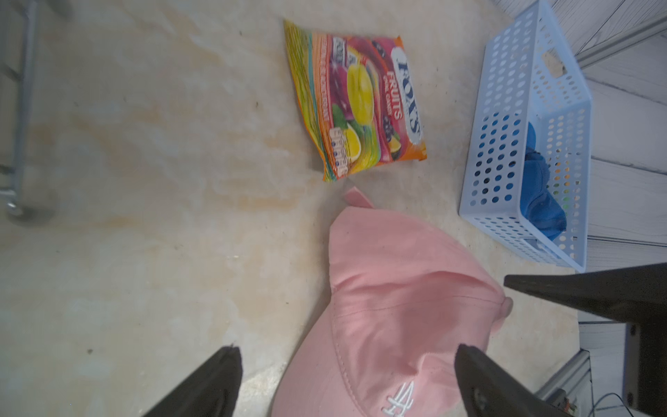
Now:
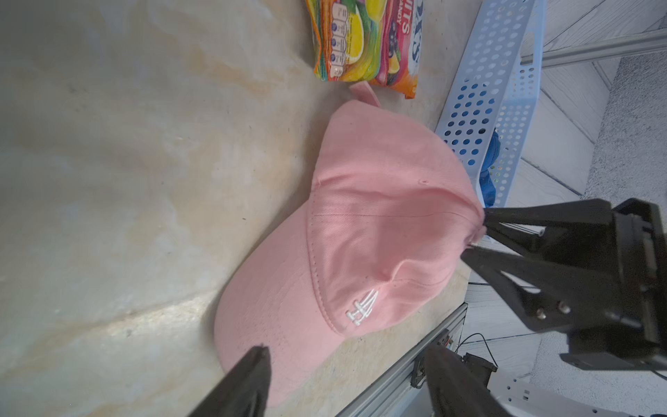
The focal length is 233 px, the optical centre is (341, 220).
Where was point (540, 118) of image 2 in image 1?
[612, 113]
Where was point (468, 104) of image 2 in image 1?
[492, 141]
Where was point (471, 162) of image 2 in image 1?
[508, 197]
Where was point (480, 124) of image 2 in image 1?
[508, 157]
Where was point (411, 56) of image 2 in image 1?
[410, 131]
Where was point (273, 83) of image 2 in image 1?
[296, 196]
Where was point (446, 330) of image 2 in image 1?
[561, 391]
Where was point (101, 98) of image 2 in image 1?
[191, 247]
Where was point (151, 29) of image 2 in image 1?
[215, 196]
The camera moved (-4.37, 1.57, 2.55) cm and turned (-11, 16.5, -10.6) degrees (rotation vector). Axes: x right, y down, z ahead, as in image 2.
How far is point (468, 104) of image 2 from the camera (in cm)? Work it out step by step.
In image 1: (492, 141)
Lens distortion: small, but non-square pixels can throw off triangulation
Estimated depth ≈ 34.0 cm
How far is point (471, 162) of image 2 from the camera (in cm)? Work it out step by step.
In image 1: (508, 197)
Lens distortion: small
With the camera's turn undone = (508, 197) rotated by (11, -16.5, 10.6) degrees = (430, 179)
Shift in x = 430 - 471 = -41 px
Pixels from centre = 430 - 341 = 89 px
Depth = (focal length * move right - pixels from centre * move ahead) / shift = (233 * (-4.37) - 89 * 2.55) / (-41) = (-1018.21 - 226.95) / (-41) = -1245.16 / (-41) = 30.4 cm
